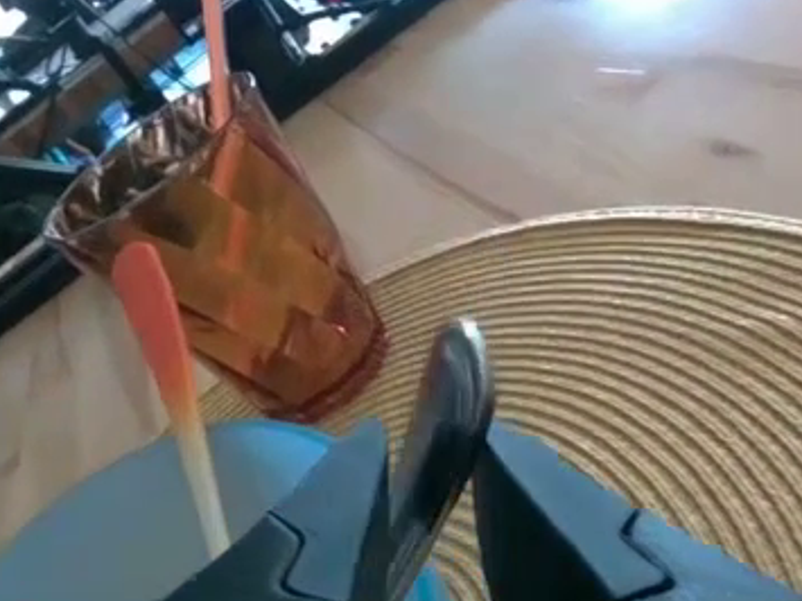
1. Swiping the cup toward the gripper: right or left, from the camera's view?
right
2. The cup would vanish from the frame earliest under a pan in which direction, right or left?
right
